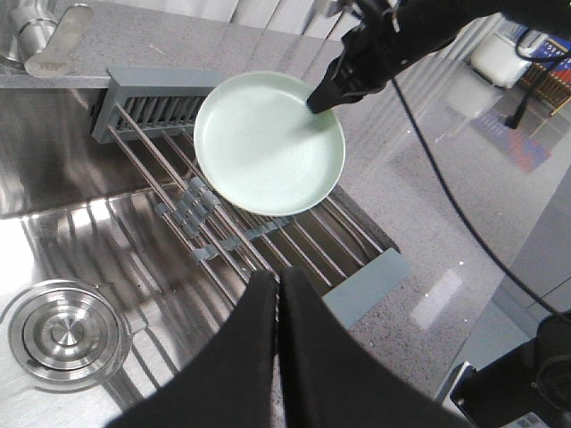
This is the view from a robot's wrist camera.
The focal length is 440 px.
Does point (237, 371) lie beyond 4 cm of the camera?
yes
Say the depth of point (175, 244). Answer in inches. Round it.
I'd say 23 in.
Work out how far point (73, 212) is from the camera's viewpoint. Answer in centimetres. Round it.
55 cm or so.
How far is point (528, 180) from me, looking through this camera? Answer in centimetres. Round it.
Roughly 107 cm from the viewpoint.
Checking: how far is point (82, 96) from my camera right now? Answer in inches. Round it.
It's roughly 19 in from the lens.
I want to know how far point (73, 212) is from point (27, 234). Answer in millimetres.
I get 58 mm.
